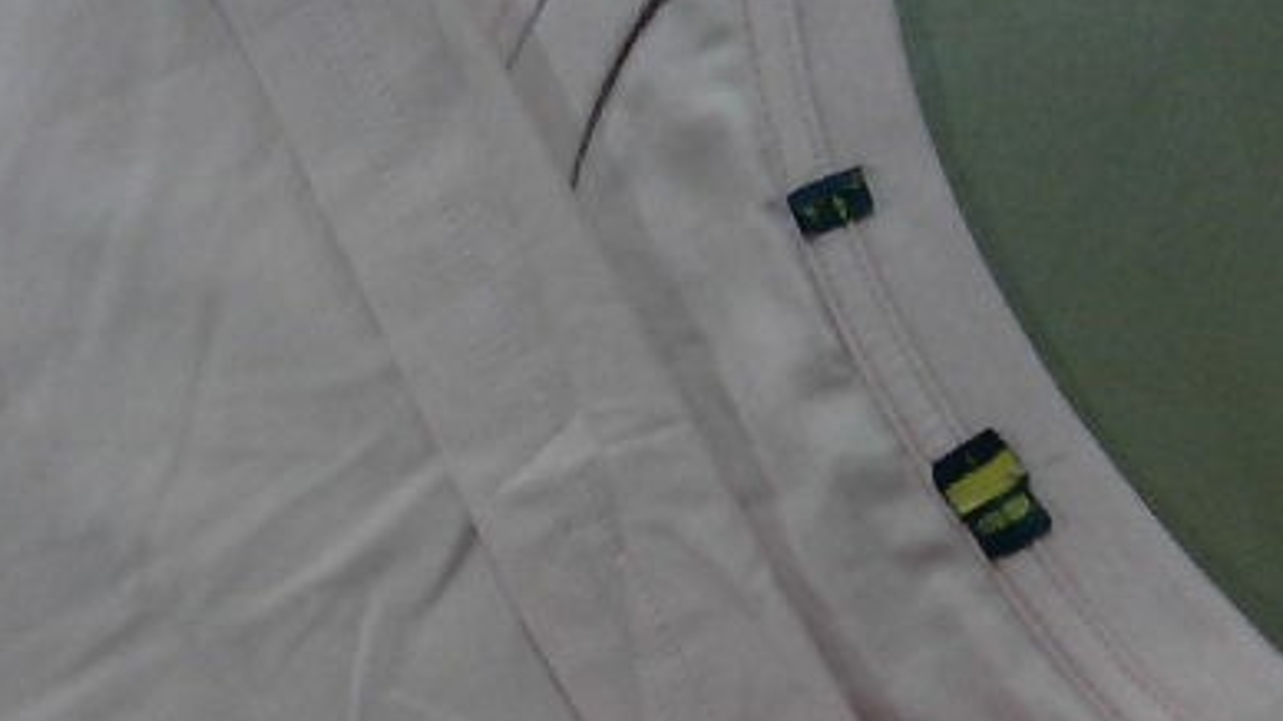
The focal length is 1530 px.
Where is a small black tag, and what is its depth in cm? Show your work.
Position in the image: (987, 484)
Opposite edges: (961, 448), (1025, 544)
Size in the image = √((1025 - 961)² + (544 - 448)²) = 115 px
Real size ≈ 1.7 cm
Distance = focal length × real size / size in the image = 1530 × 1.7 / 115 = 22.6 cm
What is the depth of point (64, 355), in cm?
26.1
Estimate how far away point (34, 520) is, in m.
0.261
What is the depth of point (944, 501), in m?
0.232
